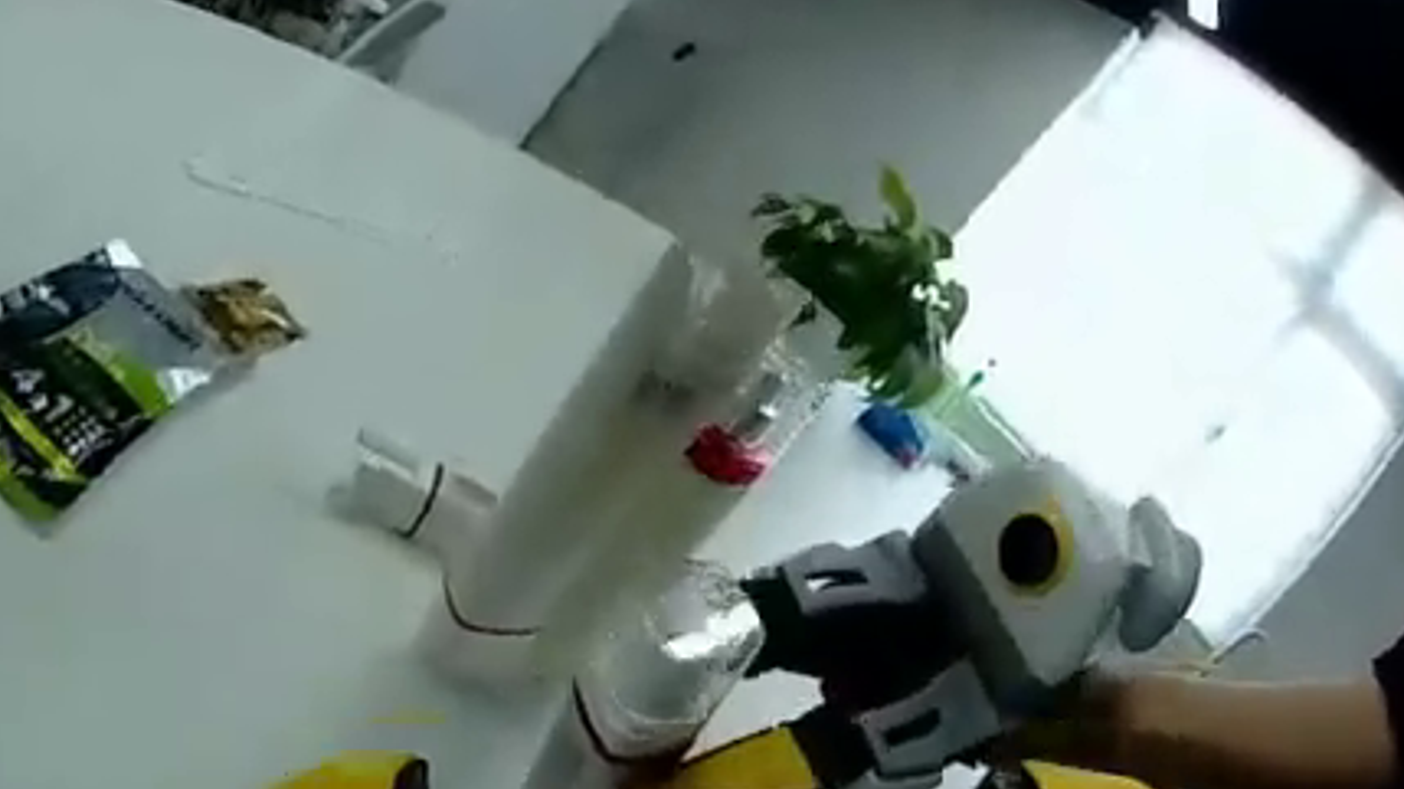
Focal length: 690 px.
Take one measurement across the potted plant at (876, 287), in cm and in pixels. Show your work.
Actual size: about 34.4 cm
Endpoints: (836, 207), (932, 397)
Size in pixels = sqrt((932 - 836)^2 + (397 - 207)^2) = 213 px
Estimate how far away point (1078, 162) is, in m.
2.237
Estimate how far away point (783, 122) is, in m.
2.846
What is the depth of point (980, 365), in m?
2.411
